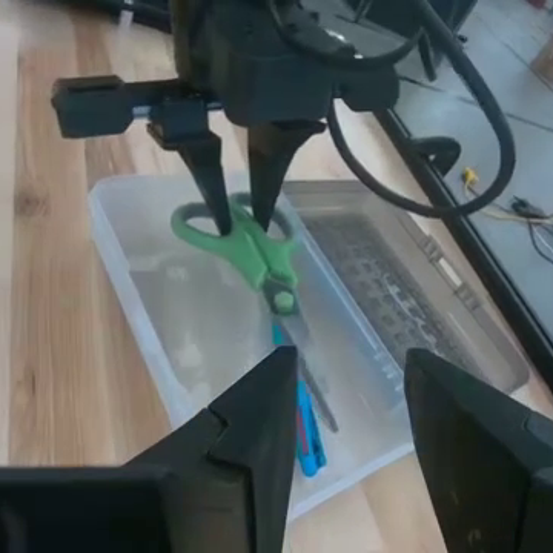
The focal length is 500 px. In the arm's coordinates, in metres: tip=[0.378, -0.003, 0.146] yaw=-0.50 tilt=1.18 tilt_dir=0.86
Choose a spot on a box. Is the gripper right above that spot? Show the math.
Box: at (175, 314)
Going straight down, the gripper lands: below the image
Offset right in the image: about -0.018 m
Offset up in the image: about 0.130 m
Image right, in the arm's axes = (cos(yaw), sin(yaw)) = (cos(-0.50), sin(-0.50)) = (0.878, -0.479)
Image up, in the arm's axes = (-sin(yaw), cos(yaw)) = (0.479, 0.878)
Move = offset right * image right + offset up * image up = -0.018 * (0.878, -0.479) + 0.130 * (0.479, 0.878) = (0.046, 0.123) m
Target = tip + move = (0.378, -0.003) + (0.046, 0.123) = (0.424, 0.120) m
Length of the move = sqrt(0.046^2 + 0.123^2) = 0.131 m
Lined up (within 0.02 m)? 0.131 >= 0.02, so no
